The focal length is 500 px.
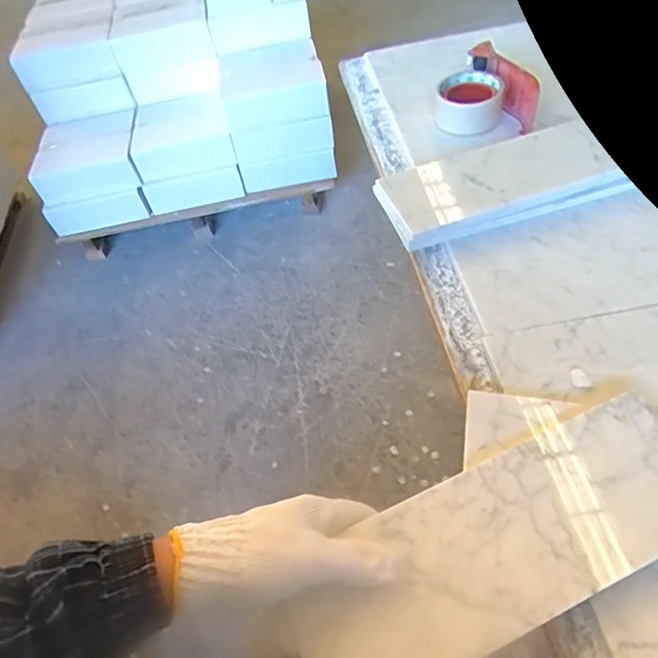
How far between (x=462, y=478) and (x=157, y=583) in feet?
0.700

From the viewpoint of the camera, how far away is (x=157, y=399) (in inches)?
55.94

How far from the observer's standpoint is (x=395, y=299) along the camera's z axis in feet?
4.801

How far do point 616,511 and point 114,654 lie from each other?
1.081ft

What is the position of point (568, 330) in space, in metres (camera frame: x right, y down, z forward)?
(0.215, 0.001, 0.447)

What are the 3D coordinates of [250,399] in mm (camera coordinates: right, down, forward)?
(-217, 193, 1366)

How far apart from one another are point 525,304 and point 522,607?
26.2 centimetres

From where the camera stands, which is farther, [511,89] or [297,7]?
[297,7]

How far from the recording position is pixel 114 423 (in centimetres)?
144.8

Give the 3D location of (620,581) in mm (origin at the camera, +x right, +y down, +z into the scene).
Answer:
(189, 164, 323)

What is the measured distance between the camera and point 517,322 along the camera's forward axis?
0.458 m

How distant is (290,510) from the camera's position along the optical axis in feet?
1.108

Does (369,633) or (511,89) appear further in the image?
(511,89)

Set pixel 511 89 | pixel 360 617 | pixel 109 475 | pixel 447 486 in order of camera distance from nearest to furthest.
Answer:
pixel 360 617 → pixel 447 486 → pixel 511 89 → pixel 109 475

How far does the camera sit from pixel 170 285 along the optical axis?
1.596 metres

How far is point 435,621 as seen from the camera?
310 millimetres

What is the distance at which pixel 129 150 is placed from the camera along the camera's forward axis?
1534 millimetres

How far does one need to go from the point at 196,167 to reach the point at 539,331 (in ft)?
4.579

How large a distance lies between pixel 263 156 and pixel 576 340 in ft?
4.288

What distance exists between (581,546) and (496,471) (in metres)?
0.068

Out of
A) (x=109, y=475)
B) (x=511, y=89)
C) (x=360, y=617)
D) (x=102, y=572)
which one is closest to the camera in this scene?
(x=102, y=572)

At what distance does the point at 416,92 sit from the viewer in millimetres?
694
